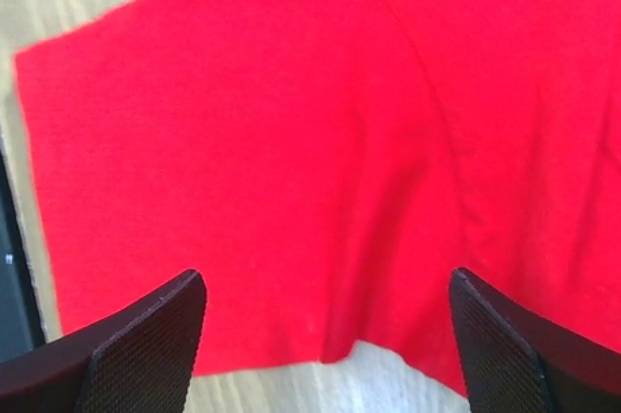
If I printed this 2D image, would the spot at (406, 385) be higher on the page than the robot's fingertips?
No.
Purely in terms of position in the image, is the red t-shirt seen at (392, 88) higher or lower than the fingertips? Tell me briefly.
In the image, the red t-shirt seen at (392, 88) appears higher than the fingertips.
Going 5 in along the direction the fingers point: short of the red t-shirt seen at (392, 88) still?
No.
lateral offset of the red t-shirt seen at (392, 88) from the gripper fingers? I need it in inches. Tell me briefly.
I'd say 1 in right.
